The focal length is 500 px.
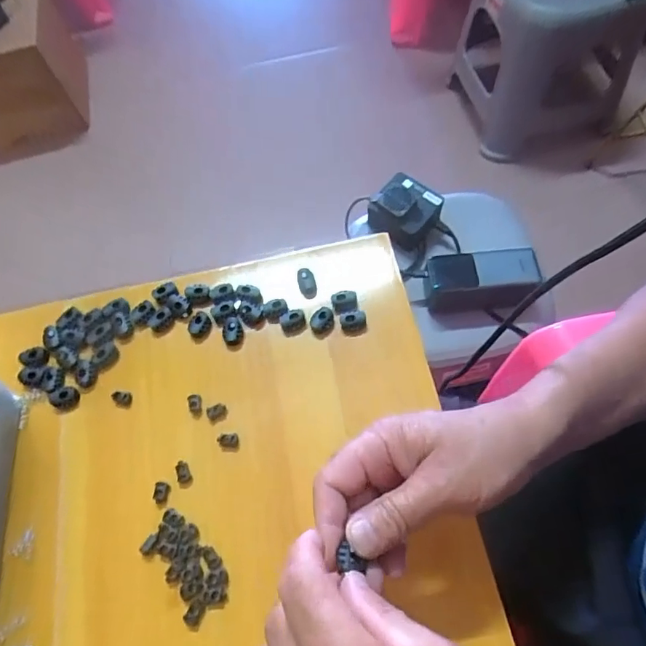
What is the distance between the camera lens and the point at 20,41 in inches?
44.16

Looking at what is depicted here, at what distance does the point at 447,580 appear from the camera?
0.340m

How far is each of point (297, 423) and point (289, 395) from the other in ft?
0.078

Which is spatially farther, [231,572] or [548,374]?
[231,572]

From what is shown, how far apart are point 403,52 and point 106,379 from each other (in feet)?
3.990

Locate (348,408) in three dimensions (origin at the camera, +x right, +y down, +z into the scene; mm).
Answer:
(21, 70, 411)

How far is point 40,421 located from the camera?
405mm

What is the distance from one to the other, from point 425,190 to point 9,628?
1.993ft

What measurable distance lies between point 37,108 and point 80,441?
0.986 m

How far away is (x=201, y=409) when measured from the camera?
0.396m

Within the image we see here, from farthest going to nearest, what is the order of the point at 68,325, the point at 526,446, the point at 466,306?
the point at 466,306, the point at 68,325, the point at 526,446

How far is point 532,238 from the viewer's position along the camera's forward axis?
114.2 cm

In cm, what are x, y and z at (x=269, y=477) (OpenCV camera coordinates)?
(-4.2, 12.1, 39.3)

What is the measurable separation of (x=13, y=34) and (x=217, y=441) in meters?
1.176

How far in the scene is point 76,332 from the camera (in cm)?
43.1

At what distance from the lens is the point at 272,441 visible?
0.401m

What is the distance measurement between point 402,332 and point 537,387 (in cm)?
13.4

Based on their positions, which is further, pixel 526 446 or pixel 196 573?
pixel 196 573

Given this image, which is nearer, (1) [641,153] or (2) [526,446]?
(2) [526,446]

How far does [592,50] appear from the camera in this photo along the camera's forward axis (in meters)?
0.969

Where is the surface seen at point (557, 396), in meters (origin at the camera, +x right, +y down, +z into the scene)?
(0.133, 0.042, 0.285)

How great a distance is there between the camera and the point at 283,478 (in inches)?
15.56

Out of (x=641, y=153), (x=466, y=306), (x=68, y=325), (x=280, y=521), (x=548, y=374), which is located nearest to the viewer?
(x=548, y=374)
